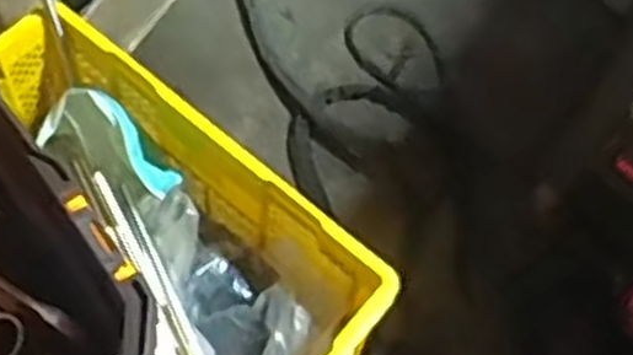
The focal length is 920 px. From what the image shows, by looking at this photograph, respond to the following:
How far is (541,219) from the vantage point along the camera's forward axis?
1.311 metres

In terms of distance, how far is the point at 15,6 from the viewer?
1282 mm

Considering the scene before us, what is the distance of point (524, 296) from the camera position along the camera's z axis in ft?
4.625

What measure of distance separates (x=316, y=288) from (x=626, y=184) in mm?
436

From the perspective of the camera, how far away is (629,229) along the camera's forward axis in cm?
123.5

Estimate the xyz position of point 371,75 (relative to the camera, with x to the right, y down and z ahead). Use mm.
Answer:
(102, -190, 1720)

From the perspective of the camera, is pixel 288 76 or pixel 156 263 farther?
pixel 288 76

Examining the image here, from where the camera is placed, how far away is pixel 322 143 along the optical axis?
1601 mm

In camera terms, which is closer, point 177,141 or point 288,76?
point 177,141

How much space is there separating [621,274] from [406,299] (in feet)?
1.100

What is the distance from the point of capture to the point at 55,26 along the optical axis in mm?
1273

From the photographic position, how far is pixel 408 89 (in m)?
1.707

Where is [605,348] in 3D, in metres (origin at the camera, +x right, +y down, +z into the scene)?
(0.436, 0.259, 1.407)

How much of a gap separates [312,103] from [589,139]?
0.566 m

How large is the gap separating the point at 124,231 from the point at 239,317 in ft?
0.641

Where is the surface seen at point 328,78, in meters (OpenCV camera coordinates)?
(0.022, -0.185, 1.714)

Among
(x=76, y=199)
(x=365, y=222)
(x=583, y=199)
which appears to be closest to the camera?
(x=76, y=199)

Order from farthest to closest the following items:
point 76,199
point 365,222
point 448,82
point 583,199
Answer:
point 448,82
point 365,222
point 583,199
point 76,199

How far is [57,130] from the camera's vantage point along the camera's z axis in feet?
4.208

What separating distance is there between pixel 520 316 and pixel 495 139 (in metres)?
0.391

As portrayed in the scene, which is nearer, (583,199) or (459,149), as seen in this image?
(583,199)

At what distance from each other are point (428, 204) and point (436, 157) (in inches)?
3.44

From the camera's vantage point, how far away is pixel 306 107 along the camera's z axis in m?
1.622
